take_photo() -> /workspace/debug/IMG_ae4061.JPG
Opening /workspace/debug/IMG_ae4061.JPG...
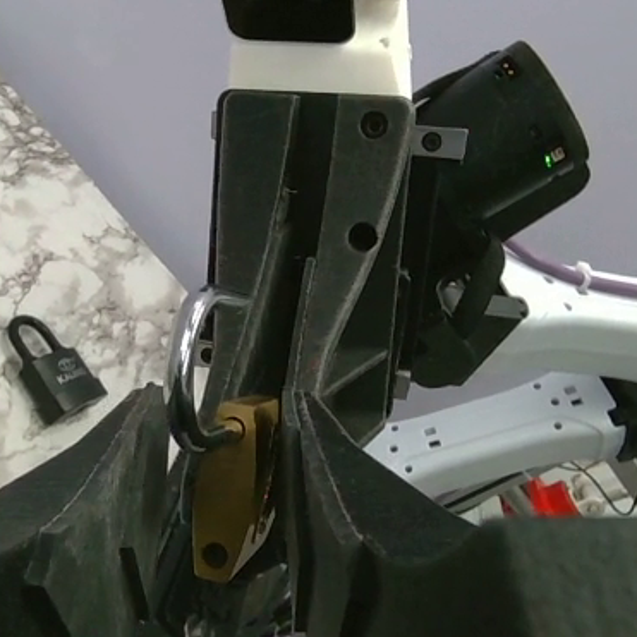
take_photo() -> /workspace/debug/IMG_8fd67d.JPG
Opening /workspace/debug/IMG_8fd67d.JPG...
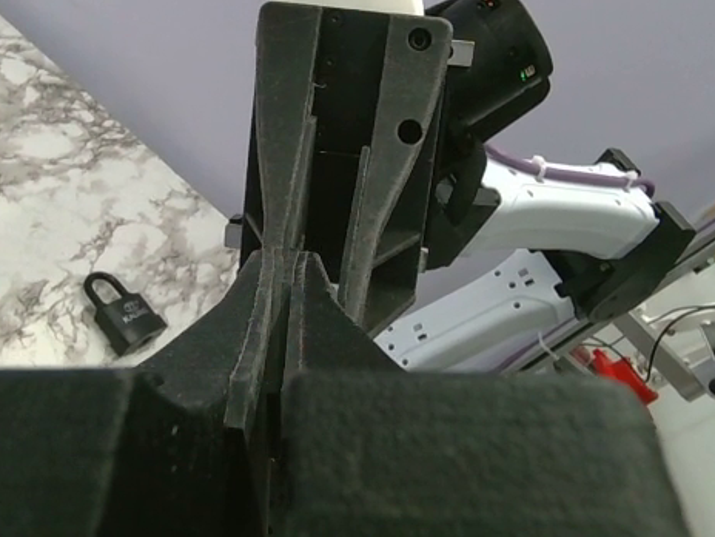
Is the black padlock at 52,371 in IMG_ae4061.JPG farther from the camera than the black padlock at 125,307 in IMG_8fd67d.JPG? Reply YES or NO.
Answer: NO
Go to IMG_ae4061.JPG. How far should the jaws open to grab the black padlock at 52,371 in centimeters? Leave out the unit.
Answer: 4.4
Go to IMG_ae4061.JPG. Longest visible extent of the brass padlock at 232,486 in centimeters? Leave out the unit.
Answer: 3.7
